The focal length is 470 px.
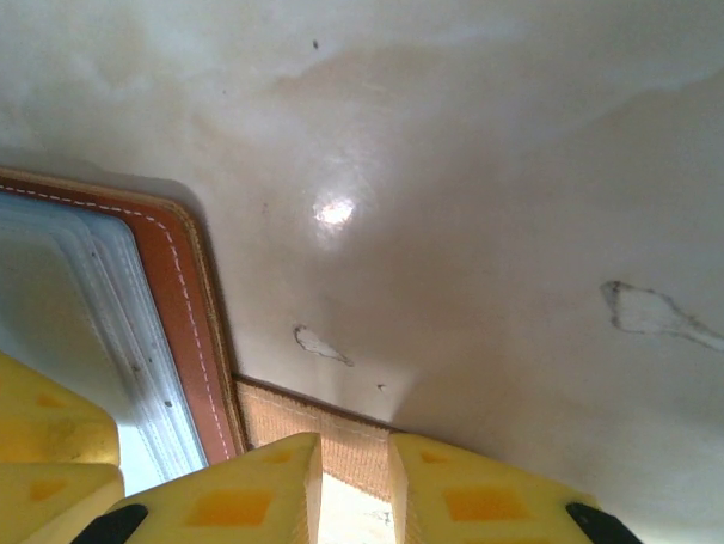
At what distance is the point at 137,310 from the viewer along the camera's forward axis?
8.7 centimetres

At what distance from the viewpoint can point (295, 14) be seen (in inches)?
2.18

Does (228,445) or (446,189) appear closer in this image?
(446,189)

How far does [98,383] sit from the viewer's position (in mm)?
104

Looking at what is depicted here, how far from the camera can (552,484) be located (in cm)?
6.8

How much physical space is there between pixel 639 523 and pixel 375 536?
6.1cm

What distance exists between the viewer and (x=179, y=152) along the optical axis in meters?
0.073

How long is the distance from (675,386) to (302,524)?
0.180 ft

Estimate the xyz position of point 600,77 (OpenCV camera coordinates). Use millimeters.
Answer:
(24, -20, 48)

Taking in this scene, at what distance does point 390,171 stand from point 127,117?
0.043 meters

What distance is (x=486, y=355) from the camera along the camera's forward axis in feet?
0.238

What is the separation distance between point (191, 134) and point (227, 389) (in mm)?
53

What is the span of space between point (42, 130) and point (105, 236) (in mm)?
23

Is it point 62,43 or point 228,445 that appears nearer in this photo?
point 62,43

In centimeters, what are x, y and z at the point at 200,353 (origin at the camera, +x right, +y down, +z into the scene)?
(-3.2, 1.6, 9.1)

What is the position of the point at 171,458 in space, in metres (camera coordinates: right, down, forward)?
(-0.047, 0.046, 0.114)

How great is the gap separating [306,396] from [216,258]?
0.109ft

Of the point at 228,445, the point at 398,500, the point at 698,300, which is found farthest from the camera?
the point at 228,445

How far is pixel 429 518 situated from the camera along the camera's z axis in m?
0.060

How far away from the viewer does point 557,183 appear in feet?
0.180

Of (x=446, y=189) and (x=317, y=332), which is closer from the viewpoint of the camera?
(x=446, y=189)

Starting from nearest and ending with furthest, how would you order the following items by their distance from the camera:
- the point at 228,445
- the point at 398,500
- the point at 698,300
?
the point at 698,300
the point at 398,500
the point at 228,445

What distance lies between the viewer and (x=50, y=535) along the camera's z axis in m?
0.071
